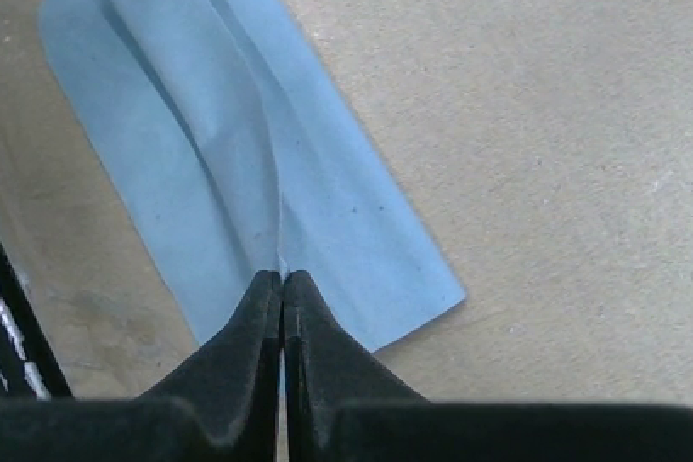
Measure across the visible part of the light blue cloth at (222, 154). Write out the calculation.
Real span ≈ 6.6 cm
Endpoints: (130, 212), (332, 86)
Apparent span = √((332 − 130)² + (212 − 86)²) = 238 px
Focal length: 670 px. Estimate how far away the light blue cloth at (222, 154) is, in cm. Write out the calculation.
Distance = focal length × real span ÷ apparent span = 670 × 6.6 ÷ 238 = 18.6 cm
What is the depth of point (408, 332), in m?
0.172
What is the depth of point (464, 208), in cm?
17.3
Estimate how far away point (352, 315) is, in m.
0.174
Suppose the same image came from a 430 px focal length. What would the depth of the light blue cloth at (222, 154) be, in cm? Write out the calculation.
Distance = focal length × real span ÷ apparent span = 430 × 6.6 ÷ 238 = 11.9 cm
